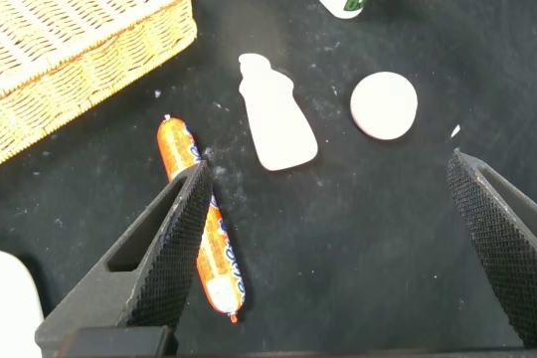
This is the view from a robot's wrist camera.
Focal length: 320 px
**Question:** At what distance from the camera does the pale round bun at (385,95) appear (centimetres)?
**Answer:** 31.9 cm

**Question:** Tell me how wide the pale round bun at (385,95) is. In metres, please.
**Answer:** 0.066 m

